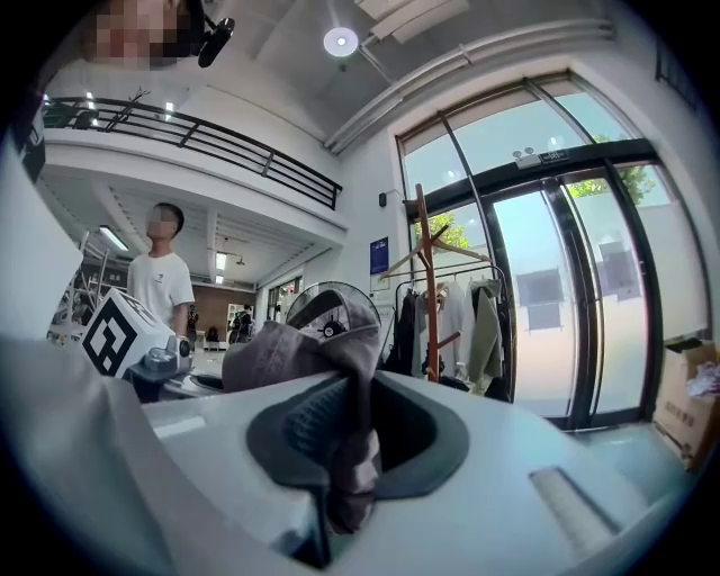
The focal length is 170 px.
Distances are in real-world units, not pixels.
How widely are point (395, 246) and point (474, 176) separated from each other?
1.247 meters

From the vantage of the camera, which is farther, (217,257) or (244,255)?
(244,255)

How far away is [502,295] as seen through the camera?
1.065m

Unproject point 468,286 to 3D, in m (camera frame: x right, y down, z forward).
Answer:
(0.767, -0.024, 1.117)

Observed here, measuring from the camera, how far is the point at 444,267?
174.5 cm

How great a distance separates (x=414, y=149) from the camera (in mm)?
2277

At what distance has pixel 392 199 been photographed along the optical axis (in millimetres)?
2014

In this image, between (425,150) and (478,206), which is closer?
(478,206)

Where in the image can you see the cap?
(305,350)

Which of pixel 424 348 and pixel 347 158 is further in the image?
pixel 347 158

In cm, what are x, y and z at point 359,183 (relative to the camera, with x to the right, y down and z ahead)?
(-5.0, -173.7, 253.5)

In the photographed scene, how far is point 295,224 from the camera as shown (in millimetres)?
2032

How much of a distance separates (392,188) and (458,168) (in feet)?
2.956

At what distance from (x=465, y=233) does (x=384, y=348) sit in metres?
1.532

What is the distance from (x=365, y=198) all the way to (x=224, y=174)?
6.130ft

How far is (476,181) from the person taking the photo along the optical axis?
149.0 centimetres

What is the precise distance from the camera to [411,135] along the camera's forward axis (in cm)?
236.9

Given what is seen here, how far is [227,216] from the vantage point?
80.17 inches
